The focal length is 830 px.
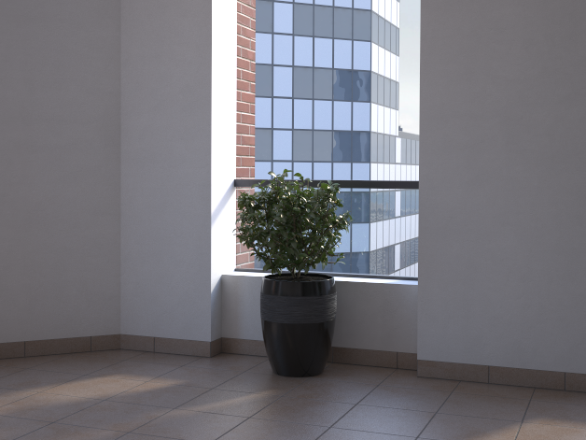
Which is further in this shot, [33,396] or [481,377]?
[481,377]

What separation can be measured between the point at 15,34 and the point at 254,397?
2.64 meters

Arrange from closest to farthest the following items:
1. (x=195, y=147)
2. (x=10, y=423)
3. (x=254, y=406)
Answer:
(x=10, y=423), (x=254, y=406), (x=195, y=147)

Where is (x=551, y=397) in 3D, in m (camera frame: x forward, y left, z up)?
(4.26, -1.33, -0.91)

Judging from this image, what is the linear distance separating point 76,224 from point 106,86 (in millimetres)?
896

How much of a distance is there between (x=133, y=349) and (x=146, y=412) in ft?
4.63

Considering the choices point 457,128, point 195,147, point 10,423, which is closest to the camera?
point 10,423

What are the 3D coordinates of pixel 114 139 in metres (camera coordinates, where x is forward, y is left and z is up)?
(5.31, 1.14, 0.51)

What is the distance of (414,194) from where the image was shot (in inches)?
196

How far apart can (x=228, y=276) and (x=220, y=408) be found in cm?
132

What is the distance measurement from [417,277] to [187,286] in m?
1.43

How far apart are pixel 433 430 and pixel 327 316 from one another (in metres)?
1.10

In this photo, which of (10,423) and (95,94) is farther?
(95,94)

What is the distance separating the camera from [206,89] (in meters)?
5.08

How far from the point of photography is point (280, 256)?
4608 millimetres

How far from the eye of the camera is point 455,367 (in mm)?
4599

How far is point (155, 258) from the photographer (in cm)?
528

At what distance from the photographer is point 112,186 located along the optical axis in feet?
17.5

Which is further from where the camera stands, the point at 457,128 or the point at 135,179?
the point at 135,179

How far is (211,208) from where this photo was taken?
5.11m

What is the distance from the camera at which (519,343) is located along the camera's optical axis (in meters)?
4.46

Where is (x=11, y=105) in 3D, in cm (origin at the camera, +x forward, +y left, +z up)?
(506, 171, 70)

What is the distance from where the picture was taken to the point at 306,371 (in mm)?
4665
